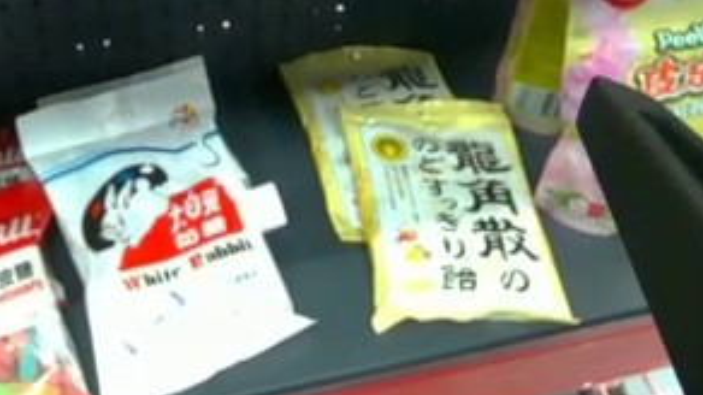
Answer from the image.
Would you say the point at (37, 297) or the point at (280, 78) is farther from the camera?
point at (280, 78)
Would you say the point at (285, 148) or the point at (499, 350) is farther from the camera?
point at (285, 148)
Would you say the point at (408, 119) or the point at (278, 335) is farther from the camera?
point at (408, 119)
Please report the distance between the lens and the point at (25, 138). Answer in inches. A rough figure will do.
21
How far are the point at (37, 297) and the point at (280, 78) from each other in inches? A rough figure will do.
12
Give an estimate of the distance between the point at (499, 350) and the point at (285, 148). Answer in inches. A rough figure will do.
9
